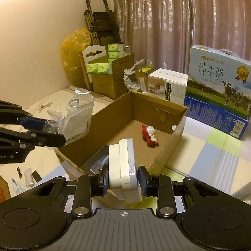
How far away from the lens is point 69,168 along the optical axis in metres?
0.307

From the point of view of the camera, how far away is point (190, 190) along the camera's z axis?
0.227 ft

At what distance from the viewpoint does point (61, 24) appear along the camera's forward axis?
121.3cm

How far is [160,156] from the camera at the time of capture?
0.296 metres

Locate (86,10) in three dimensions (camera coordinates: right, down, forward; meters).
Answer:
(-0.458, -1.409, 1.319)

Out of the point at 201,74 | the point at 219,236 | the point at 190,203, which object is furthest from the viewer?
the point at 201,74

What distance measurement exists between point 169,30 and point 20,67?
1.610m

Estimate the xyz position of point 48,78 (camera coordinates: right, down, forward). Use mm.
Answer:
(-859, -542, 1413)

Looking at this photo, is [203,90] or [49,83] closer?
[203,90]

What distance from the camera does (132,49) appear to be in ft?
5.710

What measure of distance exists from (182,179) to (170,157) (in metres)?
0.082

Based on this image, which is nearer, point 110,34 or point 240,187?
point 240,187

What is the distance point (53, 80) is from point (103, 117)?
1380 millimetres

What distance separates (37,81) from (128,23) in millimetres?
1334

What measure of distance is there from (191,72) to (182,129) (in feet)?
0.740

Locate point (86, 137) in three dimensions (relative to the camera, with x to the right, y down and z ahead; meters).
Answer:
(-0.110, 0.033, 0.404)

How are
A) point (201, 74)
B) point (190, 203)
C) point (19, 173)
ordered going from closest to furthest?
point (190, 203)
point (201, 74)
point (19, 173)

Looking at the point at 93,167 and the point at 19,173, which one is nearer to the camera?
the point at 93,167

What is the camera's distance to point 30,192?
60mm

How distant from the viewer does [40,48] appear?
3.865 feet

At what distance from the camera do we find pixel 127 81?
1238mm

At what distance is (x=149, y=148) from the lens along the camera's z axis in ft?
1.530

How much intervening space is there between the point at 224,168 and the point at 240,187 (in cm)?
8.8
